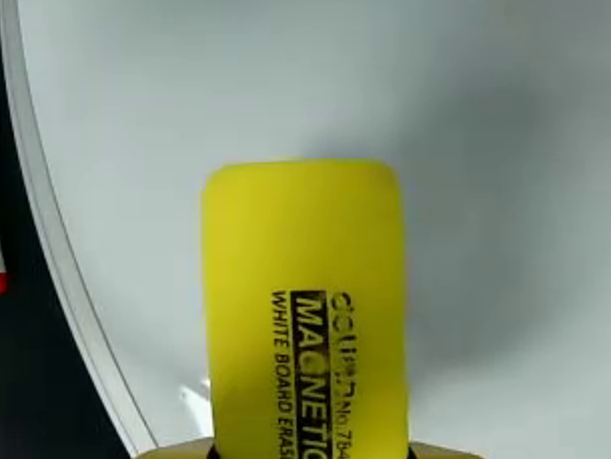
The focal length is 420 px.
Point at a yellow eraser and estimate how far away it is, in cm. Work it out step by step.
Location: (305, 235)
Opposite edges: (212, 370), (404, 361)
Span in pixels = √((404 - 212)² + (370 - 361)²) = 192 px
Real span ≈ 4.3 cm
Depth = focal length · real span / span in pixels = 420 · 4.3 / 192 = 9.4 cm
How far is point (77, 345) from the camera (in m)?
0.19
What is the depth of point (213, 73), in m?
0.18
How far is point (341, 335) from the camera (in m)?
0.09
